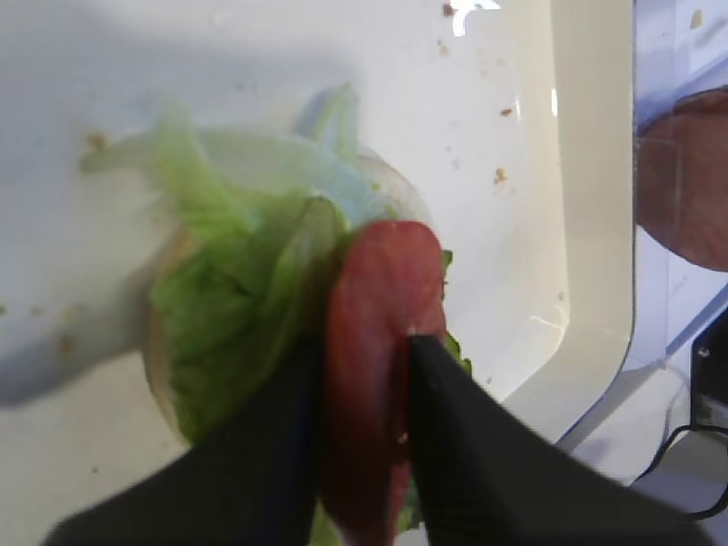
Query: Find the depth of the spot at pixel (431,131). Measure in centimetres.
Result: around 16.9 centimetres
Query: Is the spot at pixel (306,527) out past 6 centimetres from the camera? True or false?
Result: true
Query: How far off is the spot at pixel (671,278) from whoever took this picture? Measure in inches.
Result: around 12.4 inches
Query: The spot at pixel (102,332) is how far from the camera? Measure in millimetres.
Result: around 125 millimetres
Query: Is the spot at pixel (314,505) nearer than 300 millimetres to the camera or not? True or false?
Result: true
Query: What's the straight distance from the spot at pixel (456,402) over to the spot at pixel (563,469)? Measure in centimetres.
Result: around 2.2 centimetres
